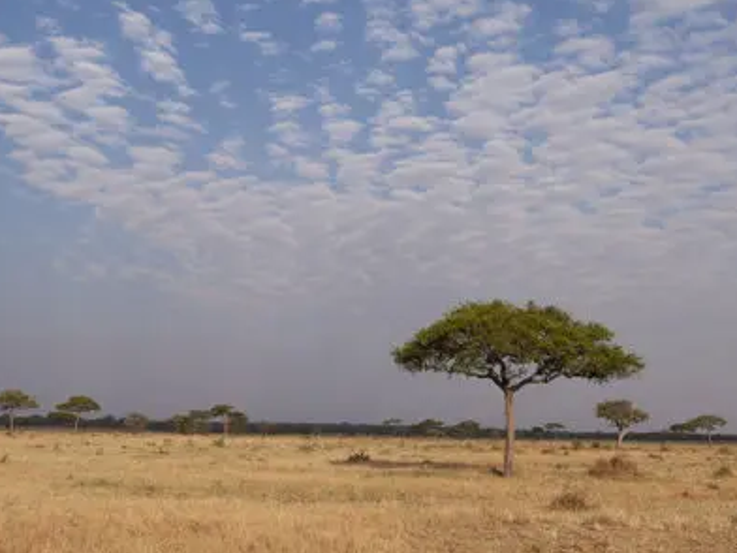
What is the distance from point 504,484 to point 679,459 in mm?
28834

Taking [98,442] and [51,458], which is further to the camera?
[98,442]

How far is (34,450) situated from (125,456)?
8.79 m

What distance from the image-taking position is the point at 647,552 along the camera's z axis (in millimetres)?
15309

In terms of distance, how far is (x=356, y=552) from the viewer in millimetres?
14563

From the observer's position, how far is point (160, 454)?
51.8 metres

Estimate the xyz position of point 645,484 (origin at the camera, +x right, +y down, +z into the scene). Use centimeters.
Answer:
(970, 730, 3226)

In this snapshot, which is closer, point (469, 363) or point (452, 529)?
point (452, 529)

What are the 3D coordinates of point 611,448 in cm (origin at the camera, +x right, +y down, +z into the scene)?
(2074, 1474, 7840)

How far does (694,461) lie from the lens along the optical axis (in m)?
54.6

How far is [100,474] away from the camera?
3349cm

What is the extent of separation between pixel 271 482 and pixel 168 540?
15755 mm

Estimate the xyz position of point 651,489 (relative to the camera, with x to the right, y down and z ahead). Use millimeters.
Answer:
(9129, 6918, 29762)

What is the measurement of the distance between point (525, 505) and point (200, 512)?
351 inches

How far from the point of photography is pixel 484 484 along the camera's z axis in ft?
103

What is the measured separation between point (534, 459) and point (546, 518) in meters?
32.3

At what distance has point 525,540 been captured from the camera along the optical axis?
55.2 feet

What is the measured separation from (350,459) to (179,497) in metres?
23.3

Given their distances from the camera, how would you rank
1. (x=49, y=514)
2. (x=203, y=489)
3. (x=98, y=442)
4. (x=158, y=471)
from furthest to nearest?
(x=98, y=442) → (x=158, y=471) → (x=203, y=489) → (x=49, y=514)

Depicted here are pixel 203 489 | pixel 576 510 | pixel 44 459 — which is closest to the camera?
pixel 576 510

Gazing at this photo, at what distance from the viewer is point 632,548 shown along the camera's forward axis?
1572 cm

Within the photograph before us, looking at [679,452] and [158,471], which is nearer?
[158,471]

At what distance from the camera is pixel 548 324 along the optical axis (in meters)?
37.9
